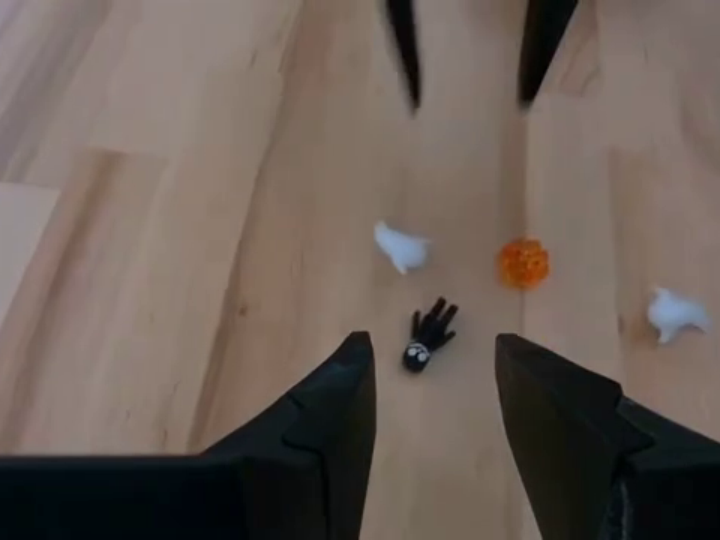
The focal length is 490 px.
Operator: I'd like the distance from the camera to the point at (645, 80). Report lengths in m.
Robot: 0.280 m
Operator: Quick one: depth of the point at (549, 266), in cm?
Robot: 23.4 cm
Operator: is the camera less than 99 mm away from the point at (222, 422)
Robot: no
